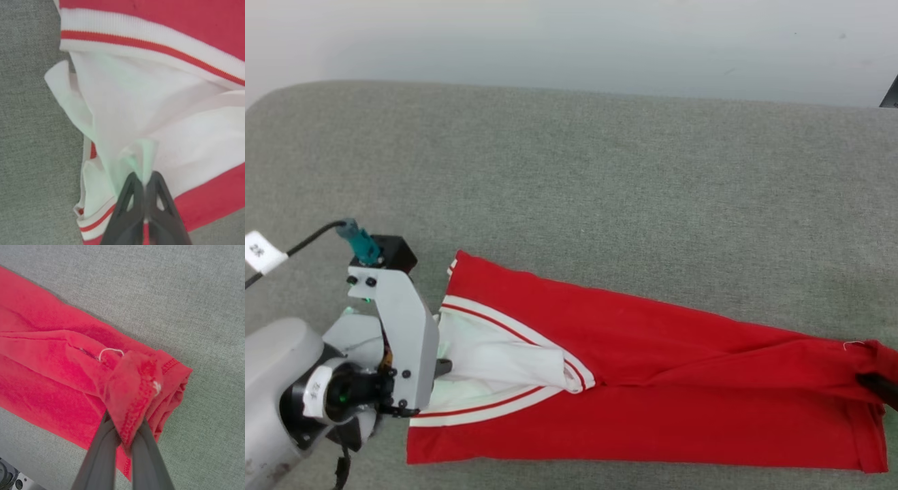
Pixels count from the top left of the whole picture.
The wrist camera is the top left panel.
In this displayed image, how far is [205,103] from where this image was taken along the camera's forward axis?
0.458 ft

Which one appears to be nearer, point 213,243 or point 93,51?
point 93,51

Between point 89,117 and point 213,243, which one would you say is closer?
point 89,117

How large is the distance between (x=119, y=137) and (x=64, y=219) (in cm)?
7.9

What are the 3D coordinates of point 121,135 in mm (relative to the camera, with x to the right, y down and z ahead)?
(0, 7, 128)

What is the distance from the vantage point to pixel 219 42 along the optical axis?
14.5cm

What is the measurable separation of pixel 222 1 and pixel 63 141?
0.409 feet

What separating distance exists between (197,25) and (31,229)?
164 millimetres

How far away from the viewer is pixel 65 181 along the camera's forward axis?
0.522 ft

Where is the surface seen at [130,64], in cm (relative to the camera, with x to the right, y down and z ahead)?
(0.5, -3.0, 13.5)

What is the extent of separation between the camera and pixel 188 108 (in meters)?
0.139

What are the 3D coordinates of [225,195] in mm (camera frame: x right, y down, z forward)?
(75, 53, 167)

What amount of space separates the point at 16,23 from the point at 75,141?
7.1 cm

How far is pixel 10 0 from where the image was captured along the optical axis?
14.3 cm

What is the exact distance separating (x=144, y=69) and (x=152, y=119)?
0.027 metres

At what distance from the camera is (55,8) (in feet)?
0.480

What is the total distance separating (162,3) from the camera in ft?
0.455

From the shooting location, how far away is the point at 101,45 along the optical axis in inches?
5.14

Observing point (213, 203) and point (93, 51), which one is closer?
point (93, 51)

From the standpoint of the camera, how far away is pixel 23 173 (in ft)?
0.506

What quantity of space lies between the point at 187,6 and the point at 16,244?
0.599 ft
